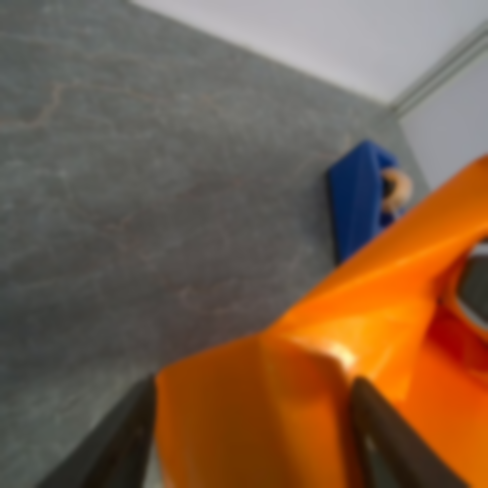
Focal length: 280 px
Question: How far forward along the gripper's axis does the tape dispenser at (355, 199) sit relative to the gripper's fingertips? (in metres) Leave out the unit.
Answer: 0.240

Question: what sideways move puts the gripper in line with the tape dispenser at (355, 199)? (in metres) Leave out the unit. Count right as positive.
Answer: +0.130

